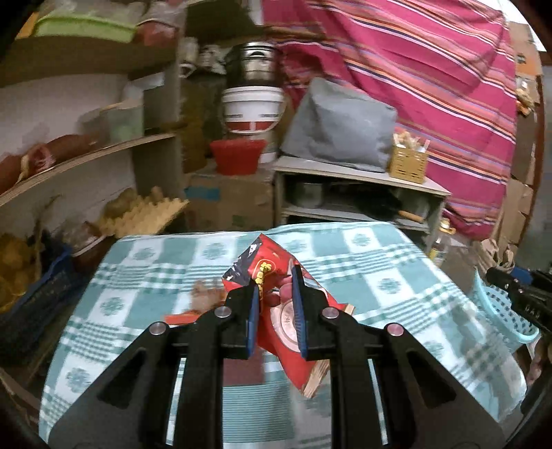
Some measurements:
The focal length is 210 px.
### Tell me the distance from the viewpoint to the point at (236, 44).
0.907m

### Answer this for the image: the point at (279, 112) closer to the camera than the point at (295, 362)? Reply YES or NO.
NO

### Can you tell how far the point at (262, 276) is from the camera?
0.121m

